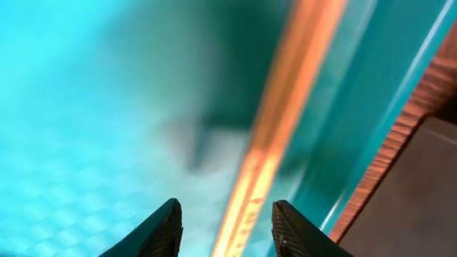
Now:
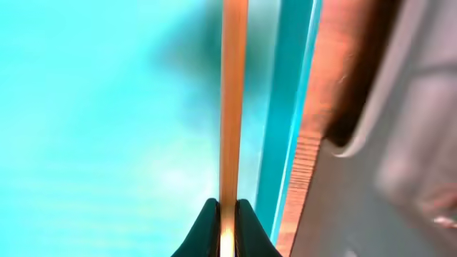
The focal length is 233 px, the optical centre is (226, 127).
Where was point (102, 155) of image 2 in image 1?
[77, 94]
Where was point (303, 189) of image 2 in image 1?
[367, 189]
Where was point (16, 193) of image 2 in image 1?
out of view
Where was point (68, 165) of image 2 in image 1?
[24, 102]
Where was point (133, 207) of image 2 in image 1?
[117, 177]
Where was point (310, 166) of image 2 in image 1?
[389, 158]
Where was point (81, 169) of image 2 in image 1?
[44, 110]
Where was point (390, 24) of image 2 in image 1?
out of view
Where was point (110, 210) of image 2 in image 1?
[83, 177]
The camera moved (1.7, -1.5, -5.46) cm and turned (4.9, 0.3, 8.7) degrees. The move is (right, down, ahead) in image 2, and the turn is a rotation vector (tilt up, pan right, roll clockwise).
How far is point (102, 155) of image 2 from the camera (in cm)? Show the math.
In image 1: (77, 94)
Lens distortion: small
With the camera's turn undone = (77, 94) rotated by (-4.9, -0.3, -8.7) degrees = (74, 137)
Parallax in x = 74 - 102 = -28 px
Pixels from centre = 74 - 226 = -152 px
Depth = (focal length * move right - pixels from centre * move ahead) / parallax = (233 * 1.7 - (-152) * (-5.46)) / (-28) = (396.1 - 829.92) / (-28) = -433.82 / (-28) = 15.5 cm
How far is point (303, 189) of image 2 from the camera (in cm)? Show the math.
In image 1: (367, 189)
Lens distortion: small
With the camera's turn undone = (367, 189) rotated by (-4.9, -0.3, -8.7) degrees = (378, 188)
Parallax in x = 378 - 303 = 75 px
Pixels from centre = 378 - 226 = 152 px
Depth = (focal length * move right - pixels from centre * move ahead) / parallax = (233 * 1.7 - 152 * (-5.46)) / 75 = (396.1 - (-829.92)) / 75 = 1226.02 / 75 = 16.3 cm
